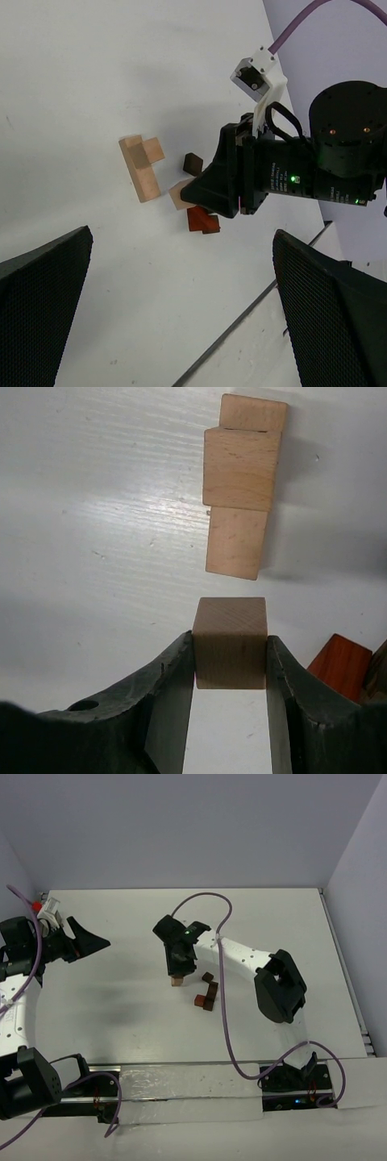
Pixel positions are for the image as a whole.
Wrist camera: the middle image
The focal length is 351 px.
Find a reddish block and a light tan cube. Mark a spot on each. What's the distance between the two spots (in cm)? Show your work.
Reddish block: at (339, 665), depth ≈ 22.0 cm
Light tan cube: at (230, 639), depth ≈ 13.7 cm
Gap across the image ≈ 7.0 cm
Depth gap = 22.0 - 13.7 = 8.3 cm
Total distance = sqrt(gap across the image^2 + depth gap^2) = sqrt(7.0^2 + 8.3^2) = 10.9 cm
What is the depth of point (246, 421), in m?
0.159
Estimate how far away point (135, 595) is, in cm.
22.9
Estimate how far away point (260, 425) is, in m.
0.159
